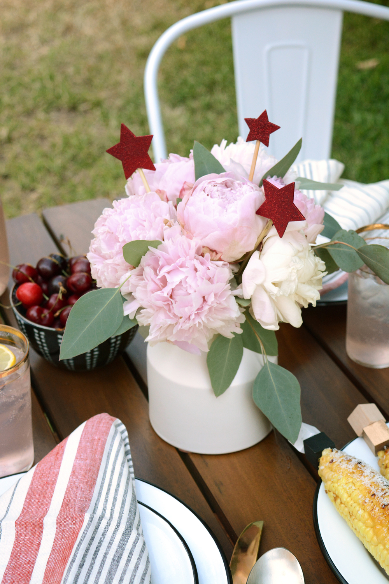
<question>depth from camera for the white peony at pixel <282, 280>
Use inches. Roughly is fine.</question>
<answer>29 in</answer>
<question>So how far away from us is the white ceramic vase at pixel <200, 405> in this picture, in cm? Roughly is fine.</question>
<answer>86 cm</answer>
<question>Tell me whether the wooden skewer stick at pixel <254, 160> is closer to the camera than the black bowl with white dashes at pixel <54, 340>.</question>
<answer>yes</answer>
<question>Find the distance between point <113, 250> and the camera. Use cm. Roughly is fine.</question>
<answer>79 cm</answer>
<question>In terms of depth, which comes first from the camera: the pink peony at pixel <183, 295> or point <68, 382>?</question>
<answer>the pink peony at pixel <183, 295></answer>
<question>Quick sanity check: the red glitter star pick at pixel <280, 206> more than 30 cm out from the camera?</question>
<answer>yes</answer>
